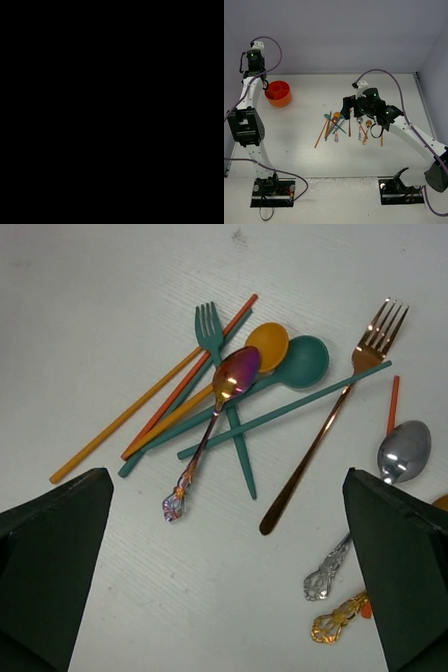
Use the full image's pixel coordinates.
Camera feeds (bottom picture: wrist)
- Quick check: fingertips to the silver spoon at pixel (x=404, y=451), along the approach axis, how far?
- 10.2 cm
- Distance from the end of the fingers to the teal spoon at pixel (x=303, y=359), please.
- 20.1 cm
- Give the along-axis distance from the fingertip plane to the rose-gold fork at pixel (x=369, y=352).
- 17.5 cm
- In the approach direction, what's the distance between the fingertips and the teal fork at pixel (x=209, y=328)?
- 21.0 cm
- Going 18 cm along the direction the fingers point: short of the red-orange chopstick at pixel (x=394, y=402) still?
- No
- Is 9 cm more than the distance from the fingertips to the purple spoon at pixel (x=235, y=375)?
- No
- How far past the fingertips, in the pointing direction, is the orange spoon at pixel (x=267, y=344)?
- 18.8 cm
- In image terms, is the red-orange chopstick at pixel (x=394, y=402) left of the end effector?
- No
